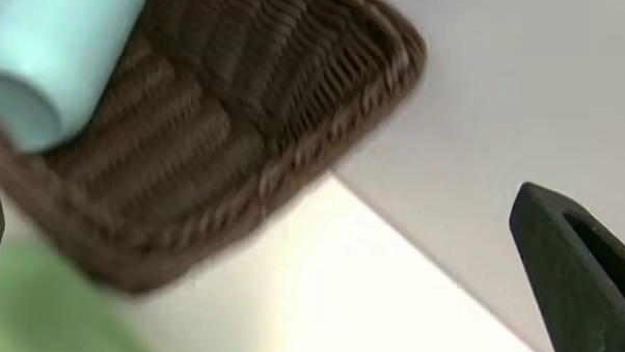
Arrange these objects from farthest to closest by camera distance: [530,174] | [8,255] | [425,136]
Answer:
[425,136]
[530,174]
[8,255]

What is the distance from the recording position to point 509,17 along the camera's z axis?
30.6 cm

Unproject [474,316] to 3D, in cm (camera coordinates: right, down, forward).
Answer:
(8.6, 7.7, 37.9)

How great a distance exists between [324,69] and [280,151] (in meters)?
0.055

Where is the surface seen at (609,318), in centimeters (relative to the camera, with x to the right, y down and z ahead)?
(3.9, 1.9, 9.5)

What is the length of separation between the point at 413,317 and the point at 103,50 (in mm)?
209

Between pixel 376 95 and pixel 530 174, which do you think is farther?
pixel 530 174

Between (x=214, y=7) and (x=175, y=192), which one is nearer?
(x=175, y=192)

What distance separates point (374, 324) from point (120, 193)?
147mm

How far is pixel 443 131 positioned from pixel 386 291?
8.8 centimetres

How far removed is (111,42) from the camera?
32.3cm

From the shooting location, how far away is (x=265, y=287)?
1.122 ft

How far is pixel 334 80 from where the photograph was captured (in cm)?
35.0

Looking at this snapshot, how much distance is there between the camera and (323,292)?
353 mm

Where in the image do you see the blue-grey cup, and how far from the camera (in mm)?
[52, 27], 293 mm

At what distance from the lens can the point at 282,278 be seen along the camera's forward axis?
0.350 meters

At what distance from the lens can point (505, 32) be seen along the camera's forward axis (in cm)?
31.0

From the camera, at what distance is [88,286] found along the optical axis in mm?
295
